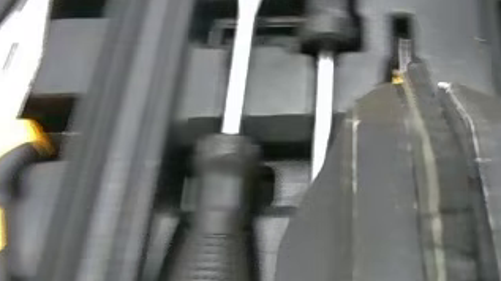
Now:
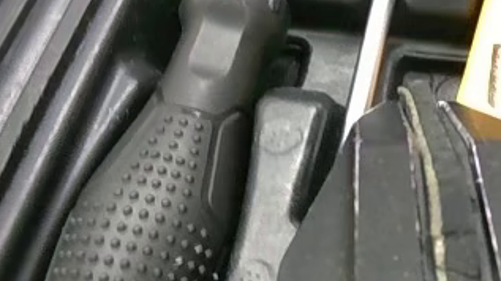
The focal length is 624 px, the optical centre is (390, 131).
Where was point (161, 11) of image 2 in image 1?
[177, 168]
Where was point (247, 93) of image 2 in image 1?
[246, 215]
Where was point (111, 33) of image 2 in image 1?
[152, 191]
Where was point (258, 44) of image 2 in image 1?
[248, 182]
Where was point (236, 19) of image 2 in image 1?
[233, 169]
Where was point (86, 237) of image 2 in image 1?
out of view
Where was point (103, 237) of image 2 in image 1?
out of view
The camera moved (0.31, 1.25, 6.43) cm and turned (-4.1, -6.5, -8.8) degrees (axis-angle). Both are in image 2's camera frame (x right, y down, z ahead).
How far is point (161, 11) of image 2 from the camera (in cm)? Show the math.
Same point in image 1: (177, 168)
Lens distortion: small
Corrected for the turn = (177, 168) rotated by (4.1, 6.5, 8.8) degrees = (254, 96)
Disparity in x = 254 - 161 = 93 px
Pixels from centre = 254 - 390 = -136 px
Depth = (focal length * move right - pixels from centre * move ahead) / disparity = (624 * 0.31 - (-136) * 6.43) / 93 = (193.44 - (-874.48)) / 93 = 1067.92 / 93 = 11.5 cm
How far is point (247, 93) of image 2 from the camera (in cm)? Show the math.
Same point in image 1: (246, 215)
Lens distortion: small
Corrected for the turn = (246, 215) rotated by (4.1, 6.5, 8.8) degrees = (312, 152)
Disparity in x = 312 - 247 = 65 px
Pixels from centre = 312 - 390 = -78 px
Depth = (focal length * move right - pixels from centre * move ahead) / disparity = (624 * 0.31 - (-78) * 6.43) / 65 = (193.44 - (-501.54)) / 65 = 694.98 / 65 = 10.7 cm
